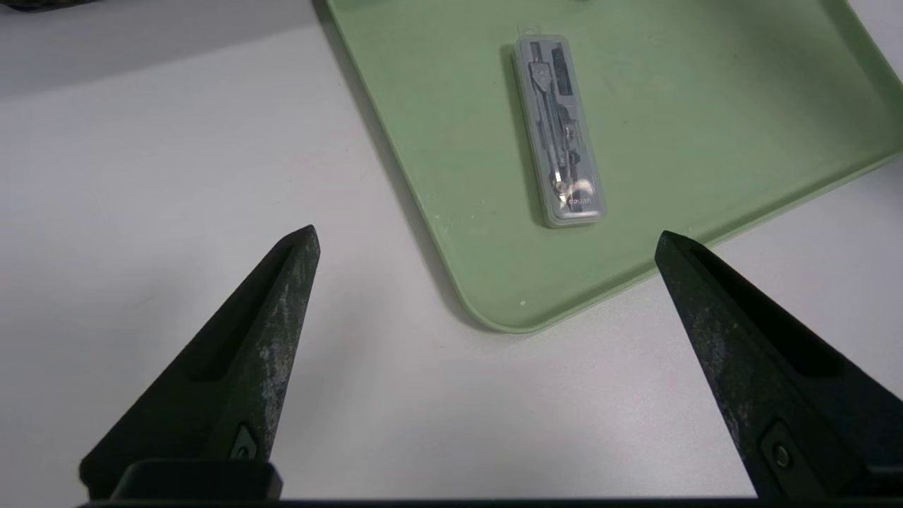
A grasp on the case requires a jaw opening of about 1.5 in.
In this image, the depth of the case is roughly 10.8 in.
